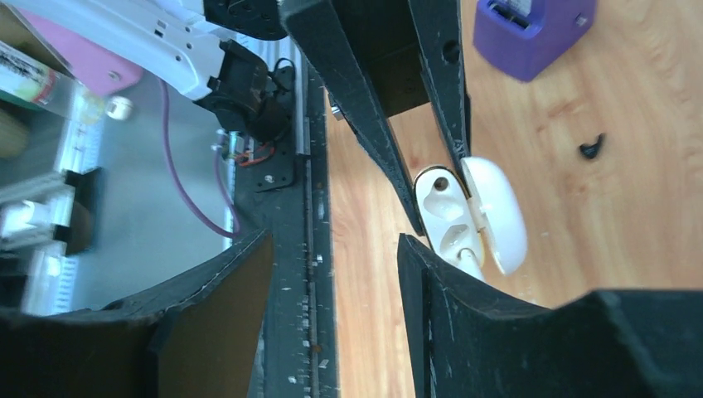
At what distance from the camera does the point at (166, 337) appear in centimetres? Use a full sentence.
The point at (166, 337) lies at roughly 6.2 cm from the camera.
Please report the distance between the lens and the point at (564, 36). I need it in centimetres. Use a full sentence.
The point at (564, 36) is at a depth of 37.8 cm.
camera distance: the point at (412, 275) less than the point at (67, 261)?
Yes
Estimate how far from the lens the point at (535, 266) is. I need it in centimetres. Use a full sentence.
The estimated depth of the point at (535, 266) from the camera is 35.1 cm.
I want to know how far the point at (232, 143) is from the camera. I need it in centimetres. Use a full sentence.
The z-distance from the camera to the point at (232, 143) is 56.1 cm.
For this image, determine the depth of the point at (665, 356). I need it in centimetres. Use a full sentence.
The point at (665, 356) sits 3.0 cm from the camera.
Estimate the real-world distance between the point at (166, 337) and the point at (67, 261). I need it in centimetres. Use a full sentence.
The point at (166, 337) and the point at (67, 261) are 75.8 cm apart.
